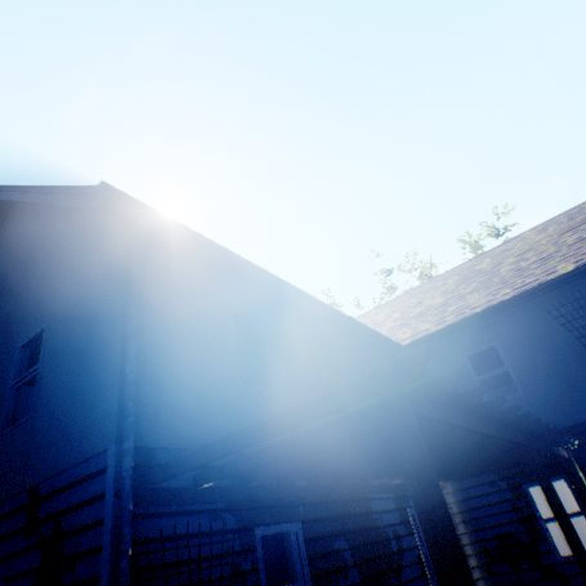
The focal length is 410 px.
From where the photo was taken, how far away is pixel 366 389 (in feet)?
11.0

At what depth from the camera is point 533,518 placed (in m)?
10.4

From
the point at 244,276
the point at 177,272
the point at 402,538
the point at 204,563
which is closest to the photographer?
the point at 204,563

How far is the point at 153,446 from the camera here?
5.02 m

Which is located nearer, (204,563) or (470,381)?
(204,563)

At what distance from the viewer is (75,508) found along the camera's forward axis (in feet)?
15.5

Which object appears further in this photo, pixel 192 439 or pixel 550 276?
pixel 550 276

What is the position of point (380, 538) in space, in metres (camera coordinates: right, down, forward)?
(1.60, 4.49, 7.96)

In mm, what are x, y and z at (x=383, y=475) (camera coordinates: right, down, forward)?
(1653, 3346, 7892)

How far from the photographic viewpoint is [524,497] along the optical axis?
10599 millimetres

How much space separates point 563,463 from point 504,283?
5.21 metres

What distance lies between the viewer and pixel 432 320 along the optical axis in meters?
14.0

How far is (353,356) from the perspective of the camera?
1087 cm

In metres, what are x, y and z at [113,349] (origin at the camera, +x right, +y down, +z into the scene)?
(-2.31, 0.72, 5.34)

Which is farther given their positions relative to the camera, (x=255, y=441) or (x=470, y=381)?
(x=470, y=381)

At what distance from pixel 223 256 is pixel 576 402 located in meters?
9.44

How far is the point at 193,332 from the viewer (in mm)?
6433

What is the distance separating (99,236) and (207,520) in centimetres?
460

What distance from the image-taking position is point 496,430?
17.7ft

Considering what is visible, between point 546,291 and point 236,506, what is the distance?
10187mm

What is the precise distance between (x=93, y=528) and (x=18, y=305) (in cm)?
535

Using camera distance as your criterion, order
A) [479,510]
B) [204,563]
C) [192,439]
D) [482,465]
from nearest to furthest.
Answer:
[204,563] → [192,439] → [482,465] → [479,510]

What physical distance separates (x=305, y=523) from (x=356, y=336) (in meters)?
5.76
